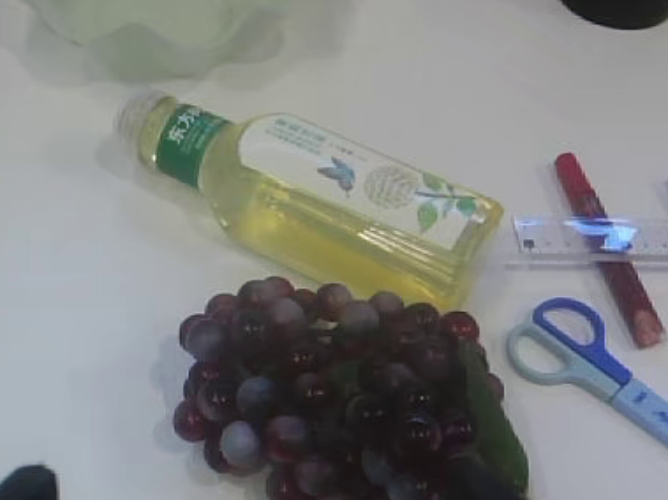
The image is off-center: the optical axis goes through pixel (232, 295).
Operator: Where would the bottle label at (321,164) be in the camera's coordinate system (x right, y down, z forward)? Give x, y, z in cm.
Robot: 4.2, -6.3, 41.8
